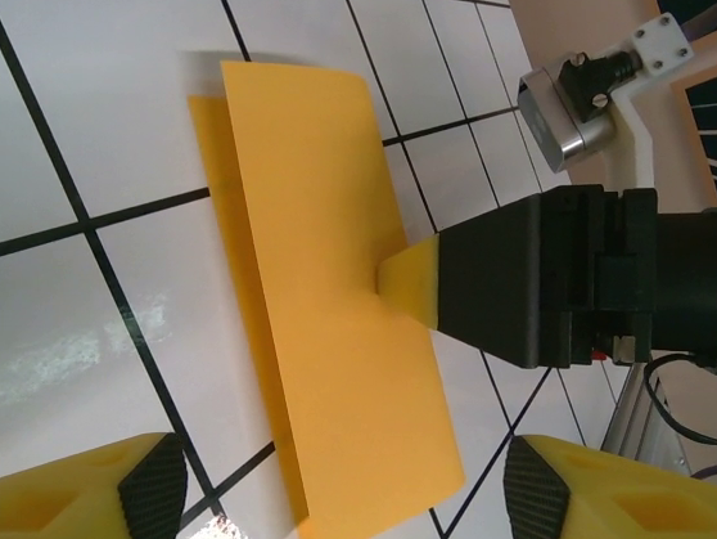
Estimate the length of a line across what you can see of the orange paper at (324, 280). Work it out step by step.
True span ≈ 19.8 cm
Edges: (271, 65), (386, 528)
Span in the image = √((386 - 271)² + (528 - 65)²) = 477 px
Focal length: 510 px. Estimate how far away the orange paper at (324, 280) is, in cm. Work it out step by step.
Distance = focal length · true span / span in the image = 510 · 19.8 / 477 = 21.2 cm
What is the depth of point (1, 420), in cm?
13.5
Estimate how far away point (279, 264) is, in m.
0.197
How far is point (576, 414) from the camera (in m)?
0.414
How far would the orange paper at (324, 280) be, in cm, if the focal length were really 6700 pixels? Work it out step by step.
Distance = focal length · true span / span in the image = 6700 · 19.8 / 477 = 278.1 cm
